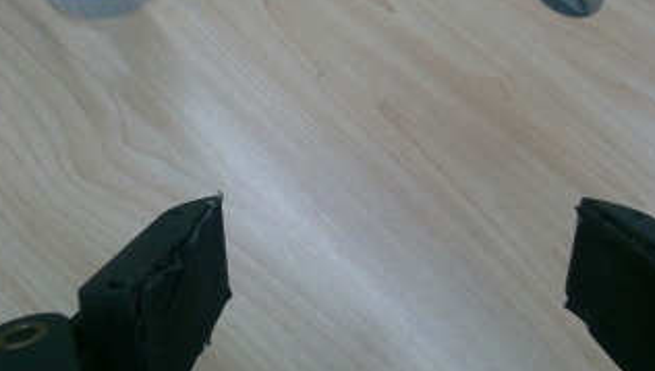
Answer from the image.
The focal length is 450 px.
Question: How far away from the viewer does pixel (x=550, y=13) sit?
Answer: Around 27.4 centimetres.

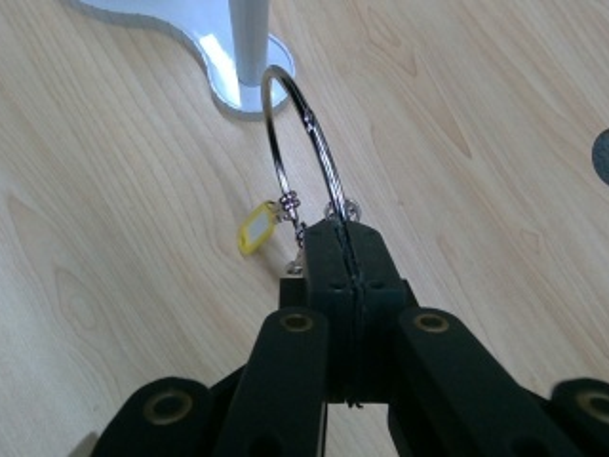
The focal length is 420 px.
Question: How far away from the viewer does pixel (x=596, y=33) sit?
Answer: Around 31.9 centimetres.

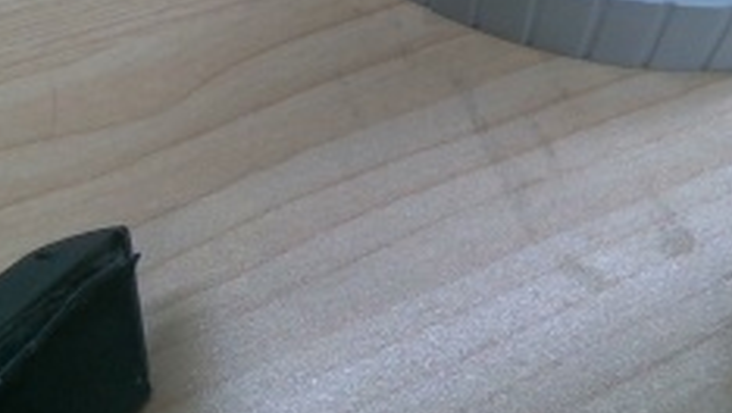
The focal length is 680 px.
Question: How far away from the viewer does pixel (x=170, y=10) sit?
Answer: Around 16.6 centimetres.

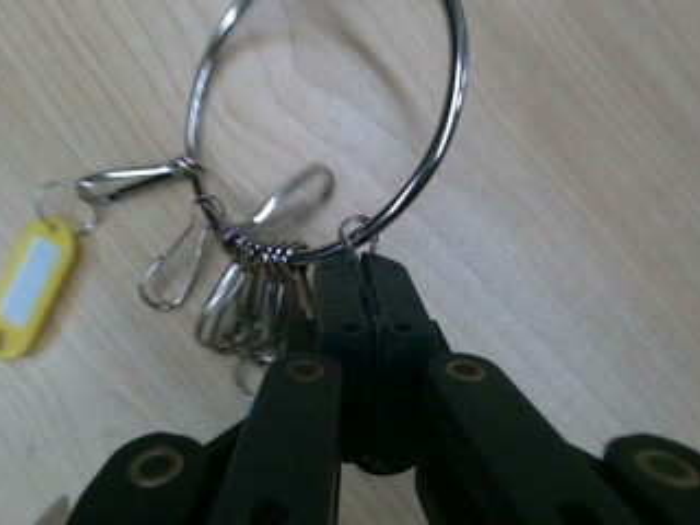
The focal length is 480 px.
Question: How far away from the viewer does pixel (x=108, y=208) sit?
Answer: Around 14.5 centimetres.

